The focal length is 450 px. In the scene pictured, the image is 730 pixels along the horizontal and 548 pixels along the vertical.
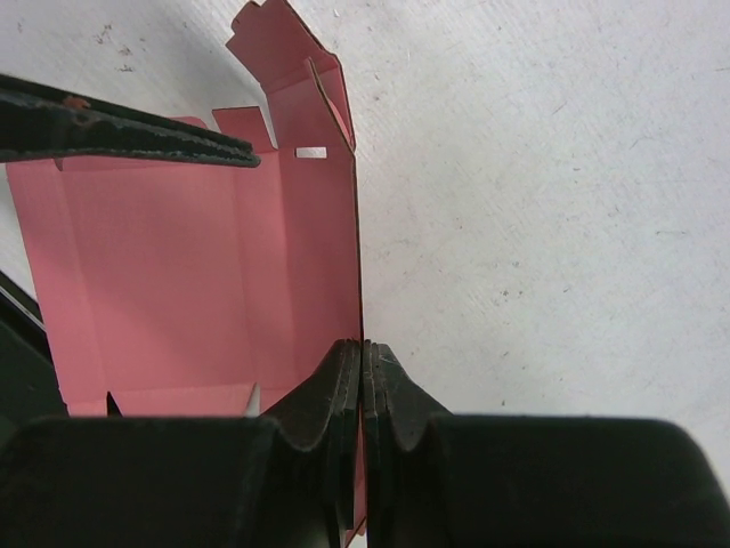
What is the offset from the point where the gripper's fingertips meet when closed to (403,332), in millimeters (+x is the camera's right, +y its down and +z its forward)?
(26, 16, 112)

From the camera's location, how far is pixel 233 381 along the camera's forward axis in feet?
0.812

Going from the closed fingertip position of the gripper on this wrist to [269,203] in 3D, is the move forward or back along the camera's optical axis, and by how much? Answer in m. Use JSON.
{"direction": "forward", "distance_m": 0.074}

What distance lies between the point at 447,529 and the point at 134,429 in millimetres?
22

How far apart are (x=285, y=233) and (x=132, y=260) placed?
3.11 inches

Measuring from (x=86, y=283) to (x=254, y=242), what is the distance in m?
0.089

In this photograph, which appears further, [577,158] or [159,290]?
[577,158]

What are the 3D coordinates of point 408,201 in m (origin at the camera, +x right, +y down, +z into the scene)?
(0.025, -0.039, 0.246)

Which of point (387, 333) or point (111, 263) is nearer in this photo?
point (111, 263)

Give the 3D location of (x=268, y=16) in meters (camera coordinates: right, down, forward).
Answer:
(-0.030, -0.082, 0.142)

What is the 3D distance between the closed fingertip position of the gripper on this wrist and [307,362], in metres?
0.099

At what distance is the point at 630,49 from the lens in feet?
0.817

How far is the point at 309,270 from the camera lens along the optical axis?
22.7 centimetres

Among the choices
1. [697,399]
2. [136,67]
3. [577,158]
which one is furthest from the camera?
[697,399]

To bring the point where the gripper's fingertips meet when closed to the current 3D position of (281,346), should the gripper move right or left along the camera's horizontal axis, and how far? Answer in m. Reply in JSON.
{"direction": "left", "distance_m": 0.041}

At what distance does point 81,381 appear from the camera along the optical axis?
23.8 centimetres

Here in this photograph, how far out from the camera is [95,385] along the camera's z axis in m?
0.240

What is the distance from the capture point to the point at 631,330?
286mm

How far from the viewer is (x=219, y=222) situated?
22.5cm

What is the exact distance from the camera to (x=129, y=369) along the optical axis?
24.0 centimetres

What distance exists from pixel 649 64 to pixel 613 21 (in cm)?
3.3

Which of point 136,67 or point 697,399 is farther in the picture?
point 697,399

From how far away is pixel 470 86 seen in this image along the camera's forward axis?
23.9 centimetres

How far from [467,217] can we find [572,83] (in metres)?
0.094

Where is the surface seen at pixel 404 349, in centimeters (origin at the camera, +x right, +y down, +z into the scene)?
(2.4, 4.5, 26.3)

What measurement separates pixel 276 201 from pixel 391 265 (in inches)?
2.86

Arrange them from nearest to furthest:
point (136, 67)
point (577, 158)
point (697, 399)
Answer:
point (136, 67)
point (577, 158)
point (697, 399)
